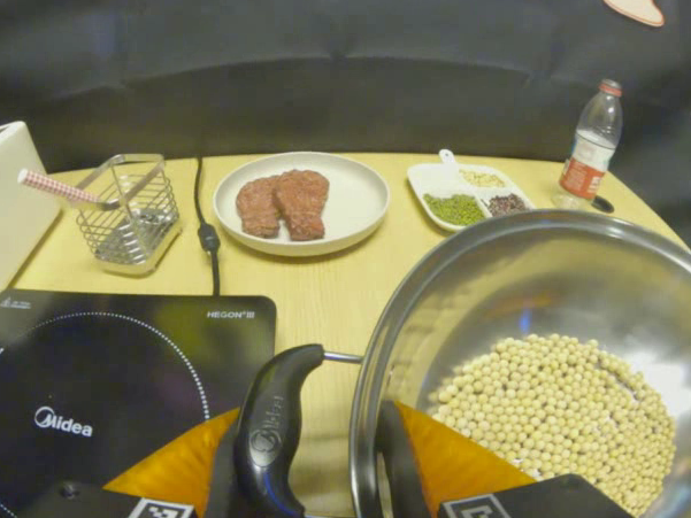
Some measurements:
Q1. Not the pixel distance, the real one: how far is pixel (205, 330) from pixel (244, 286)? Roughly is fine. Reply in plain English.
A1. The distance from pixel (205, 330) to pixel (244, 286) is 3 inches.

Q2. i need the depth for pixel (244, 286)
Roughly is fine. Reply in plain English.
A2. The estimated depth of pixel (244, 286) from the camera is 11 inches.

Q3. How far back is pixel (277, 91) relative to pixel (557, 234), as seen by the camera? Roughly is fine. Reply in plain English.
A3. Along the optical axis, pixel (277, 91) is offset behind pixel (557, 234) by 9 inches.

Q4. Compared with pixel (191, 61), is pixel (428, 265) closer to the camera?
A4. Yes.

Q5. what is distance of pixel (551, 66) to the camera
Roughly is fine. Reply in plain English.
A5. The z-distance from the camera to pixel (551, 66) is 17 inches.

Q6. Along the viewing direction, how far away is pixel (205, 330)? Roughly is fine. Reply in plain English.
A6. In this image, the depth of pixel (205, 330) is roughly 8 inches.

